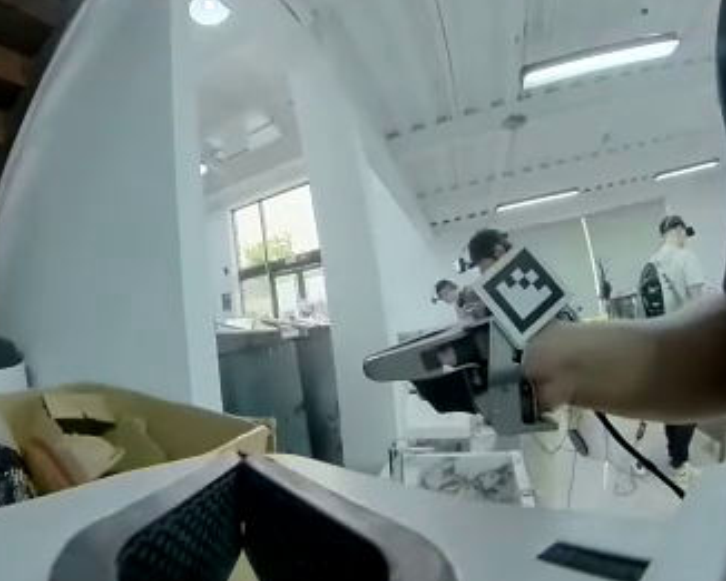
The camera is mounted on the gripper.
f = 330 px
| depth difference (the spot at pixel 361,208 farther than the box at pixel 170,430) | 865 mm |
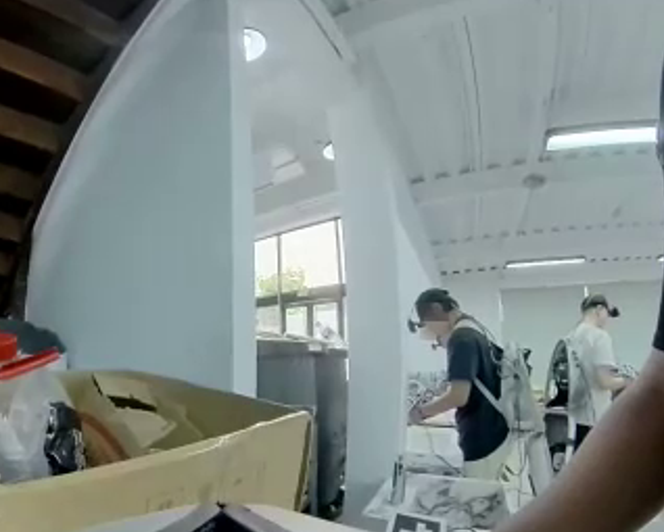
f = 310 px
| depth difference (the spot at pixel 299,268 farther than the spot at pixel 257,493) | 4179 mm |
